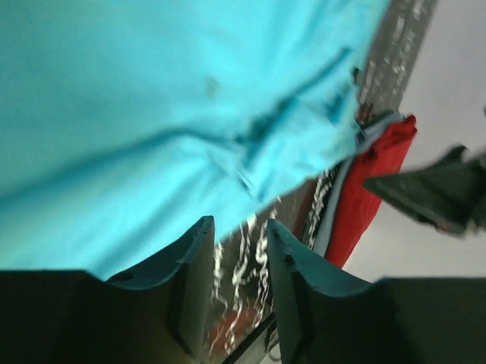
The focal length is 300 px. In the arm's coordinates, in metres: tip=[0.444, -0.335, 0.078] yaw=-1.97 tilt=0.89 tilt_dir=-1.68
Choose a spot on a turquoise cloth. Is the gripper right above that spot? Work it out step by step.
Turquoise cloth: pixel (153, 114)
Where the gripper would land: (171, 180)
Error right in the image ≈ -0.003 m
Error up in the image ≈ 0.043 m
Image right, in the arm's axes = (cos(yaw), sin(yaw)) = (cos(-1.97), sin(-1.97)) = (-0.389, -0.921)
Image up, in the arm's axes = (-sin(yaw), cos(yaw)) = (0.921, -0.389)
Move = error right * image right + error up * image up = -0.003 * (-0.389, -0.921) + 0.043 * (0.921, -0.389) = (0.041, -0.014) m
Goal = tip + move = (0.444, -0.335) + (0.041, -0.014) = (0.485, -0.349) m
Distance to move = sqrt(0.041^2 + (-0.014)^2) = 0.043 m
Lined up (within 0.02 m)? 0.043 >= 0.02, so no
